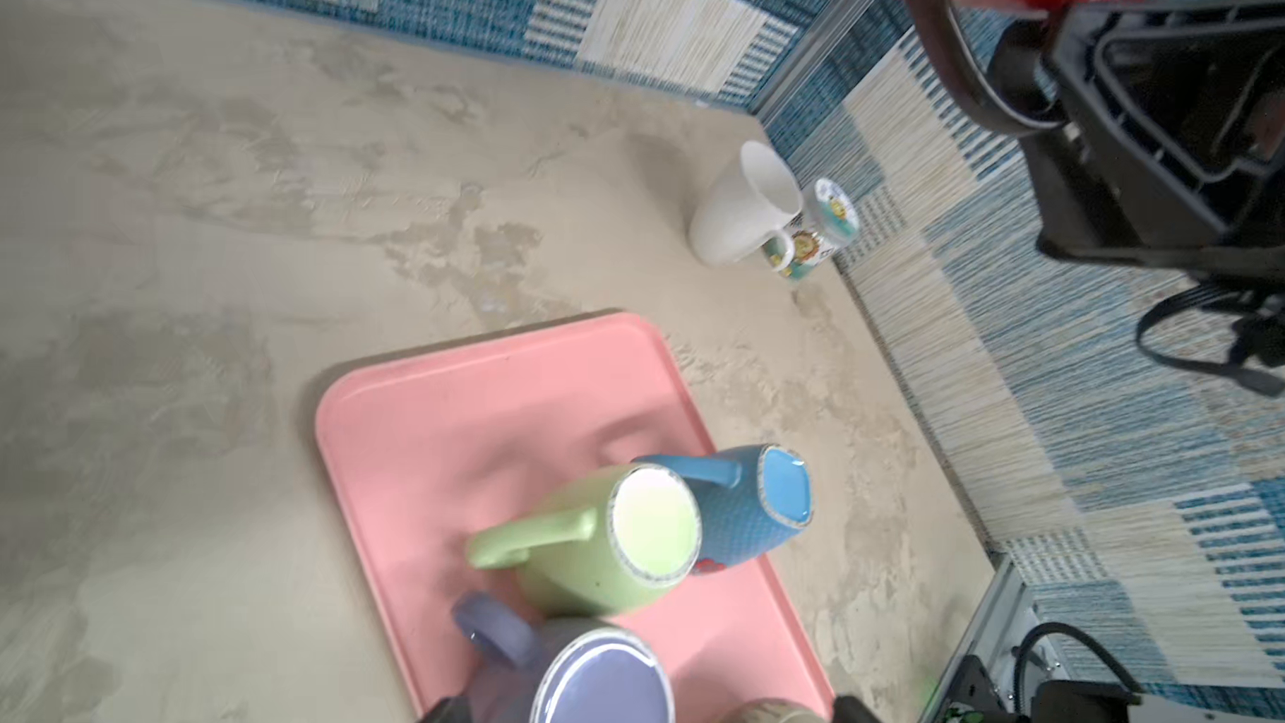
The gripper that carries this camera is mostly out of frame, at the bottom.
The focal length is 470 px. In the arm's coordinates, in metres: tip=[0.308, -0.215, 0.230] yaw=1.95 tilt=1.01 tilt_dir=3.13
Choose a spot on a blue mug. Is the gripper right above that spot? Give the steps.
Blue mug: pixel (750, 485)
Going straight down, the gripper lands at: (442, 656)
Error right in the image ≈ 0.150 m
Error up in the image ≈ 0.089 m
Image right, in the arm's axes = (cos(yaw), sin(yaw)) = (cos(1.95), sin(1.95)) = (-0.370, 0.929)
Image up, in the arm's axes = (-sin(yaw), cos(yaw)) = (-0.929, -0.370)
Move = error right × image right + error up × image up = 0.150 × (-0.370, 0.929) + 0.089 × (-0.929, -0.370) = (-0.138, 0.106) m
Goal = tip + move = (0.308, -0.215) + (-0.138, 0.106) = (0.170, -0.109) m
Distance to move = √((-0.138)² + 0.106²) = 0.174 m
Lined up (within 0.02 m)? 0.174 ≥ 0.02, so no
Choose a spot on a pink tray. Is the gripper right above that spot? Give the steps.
Pink tray: pixel (449, 435)
Going straight down, the gripper lands at: (442, 656)
Error right in the image ≈ -0.016 m
Error up in the image ≈ 0.119 m
Image right, in the arm's axes = (cos(yaw), sin(yaw)) = (cos(1.95), sin(1.95)) = (-0.370, 0.929)
Image up, in the arm's axes = (-sin(yaw), cos(yaw)) = (-0.929, -0.370)
Move = error right × image right + error up × image up = -0.016 × (-0.370, 0.929) + 0.119 × (-0.929, -0.370) = (-0.105, -0.059) m
Goal = tip + move = (0.308, -0.215) + (-0.105, -0.059) = (0.203, -0.274) m
Distance to move = √((-0.105)² + (-0.059)²) = 0.120 m
Lined up (within 0.02 m)? 0.120 ≥ 0.02, so no
